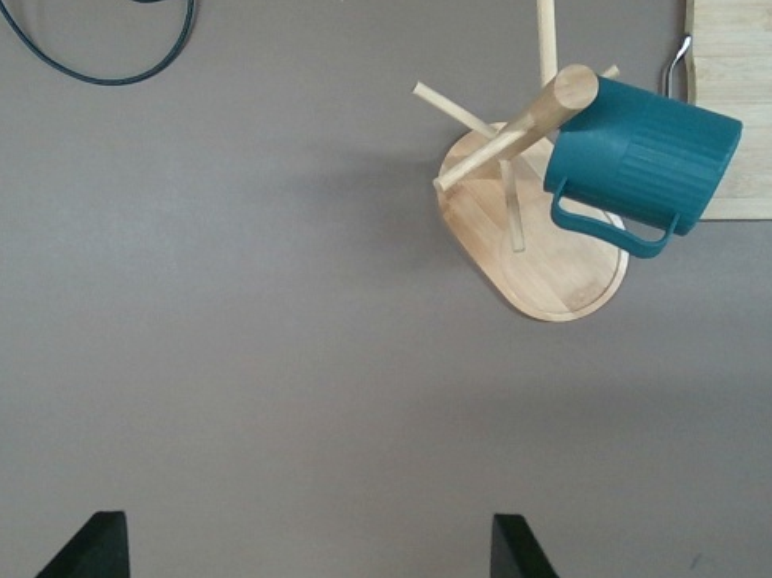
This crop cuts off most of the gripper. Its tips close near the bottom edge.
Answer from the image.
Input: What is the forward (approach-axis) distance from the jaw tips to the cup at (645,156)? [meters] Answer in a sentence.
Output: Projected onto the approach axis, the distance from the fingertips to the cup at (645,156) comes to 0.214 m.
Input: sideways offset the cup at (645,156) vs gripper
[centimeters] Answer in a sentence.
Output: The left/right displacement of the cup at (645,156) relative to the tool tip is 18.7 cm to the right.
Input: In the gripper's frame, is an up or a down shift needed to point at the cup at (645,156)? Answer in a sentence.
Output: In the end effector's frame, pointing straight at the cup at (645,156) requires the gripper to move up.
